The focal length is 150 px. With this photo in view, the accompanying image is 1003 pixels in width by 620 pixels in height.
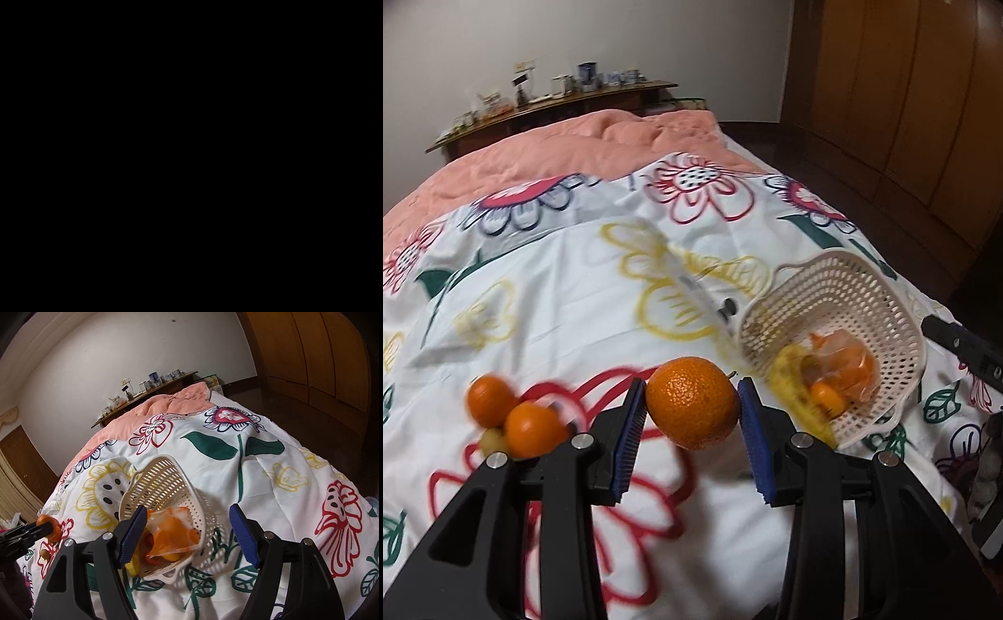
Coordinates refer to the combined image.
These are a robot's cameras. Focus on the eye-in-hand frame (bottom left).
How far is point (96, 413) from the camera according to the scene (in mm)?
2363

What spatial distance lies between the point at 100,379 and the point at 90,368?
33.8 centimetres

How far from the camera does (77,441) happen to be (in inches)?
100.83

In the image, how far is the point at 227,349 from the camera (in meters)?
2.104

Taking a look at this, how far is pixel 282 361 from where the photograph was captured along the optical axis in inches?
43.74

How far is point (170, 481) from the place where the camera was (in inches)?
10.02

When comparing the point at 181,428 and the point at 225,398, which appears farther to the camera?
the point at 225,398

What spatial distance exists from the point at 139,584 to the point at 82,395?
3219 mm

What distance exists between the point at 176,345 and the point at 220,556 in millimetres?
2976

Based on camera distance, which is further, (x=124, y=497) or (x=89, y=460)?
(x=89, y=460)

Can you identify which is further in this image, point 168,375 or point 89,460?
point 168,375

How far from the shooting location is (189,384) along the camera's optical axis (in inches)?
89.30

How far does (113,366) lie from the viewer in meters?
1.924

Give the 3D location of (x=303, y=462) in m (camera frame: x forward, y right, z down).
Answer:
(0.232, 0.239, -0.012)

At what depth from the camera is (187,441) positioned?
1.120 ft

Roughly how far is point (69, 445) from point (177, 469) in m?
3.683

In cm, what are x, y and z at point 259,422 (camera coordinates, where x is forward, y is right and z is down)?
(48.5, 26.7, -17.4)

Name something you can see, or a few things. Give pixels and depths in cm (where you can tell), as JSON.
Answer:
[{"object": "basket", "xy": [161, 482], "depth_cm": 25.8}, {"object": "orange", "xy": [43, 518]}, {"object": "bag", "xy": [173, 535], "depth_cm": 17.5}]
